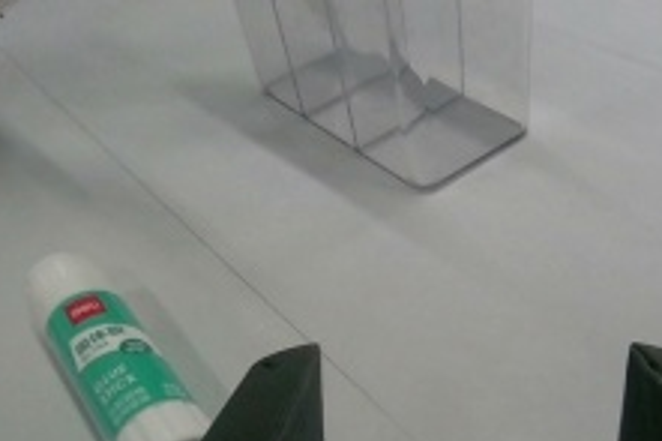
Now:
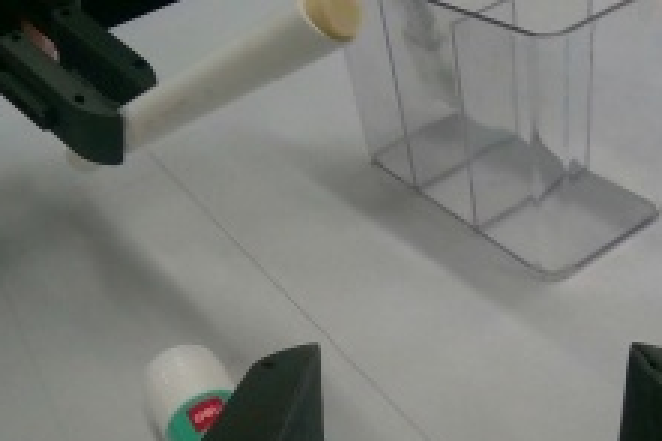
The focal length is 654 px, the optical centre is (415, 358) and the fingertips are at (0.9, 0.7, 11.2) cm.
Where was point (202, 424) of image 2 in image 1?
[78, 319]
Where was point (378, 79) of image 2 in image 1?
[261, 13]
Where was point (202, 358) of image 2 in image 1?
[83, 266]
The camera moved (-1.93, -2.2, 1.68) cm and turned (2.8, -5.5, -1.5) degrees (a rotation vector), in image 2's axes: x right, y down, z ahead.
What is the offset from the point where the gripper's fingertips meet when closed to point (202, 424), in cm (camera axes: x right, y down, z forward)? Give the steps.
Match in image 1: (78, 319)
Lens distortion: small
Corrected for the turn = (78, 319) rotated by (-2.8, 5.5, 1.5) degrees = (155, 344)
Parallax in y = 344 - 424 = -80 px
Pixels from centre = 344 - 358 = -14 px
Depth = (focal length × move down - pixels from centre × move ahead) / parallax = (654 × (-2.2) - (-14) × 1.68) / (-80) = (-1438.8 - (-23.52)) / (-80) = -1415.28 / (-80) = 17.7 cm
Right of the camera = (x - centre x) × depth / focal length = (202 - 415) × 17.7 / 654 = -5.8 cm
Down from the camera = (y - centre y) × depth / focal length = (424 - 358) × 17.7 / 654 = 1.8 cm
Offset = (right, down, depth) - fingertips = (-5.8, 1.8, 17.7) - (0.9, 0.7, 11.2) = (-6.7, 1.1, 6.5) cm
Between the fingers? no
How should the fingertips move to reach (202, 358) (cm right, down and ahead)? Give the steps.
Match in image 1: (83, 266)
Lens distortion: small
Corrected for the turn = (83, 266) rotated by (-2.8, 5.5, 1.5) degrees = (162, 294)
Parallax in y = 294 - 358 = -64 px
Pixels from centre = 294 - 358 = -64 px
Depth = (focal length × move down - pixels from centre × move ahead) / parallax = (654 × (-2.2) - (-64) × 1.68) / (-64) = (-1438.8 - (-107.52)) / (-64) = -1331.28 / (-64) = 20.8 cm
Right of the camera = (x - centre x) × depth / focal length = (202 - 415) × 20.8 / 654 = -6.8 cm
Down from the camera = (y - centre y) × depth / focal length = (358 - 358) × 20.8 / 654 = 0.0 cm
Offset = (right, down, depth) - fingertips = (-6.8, 0.0, 20.8) - (0.9, 0.7, 11.2) = (-7.7, -0.7, 9.6) cm
Between the fingers? no
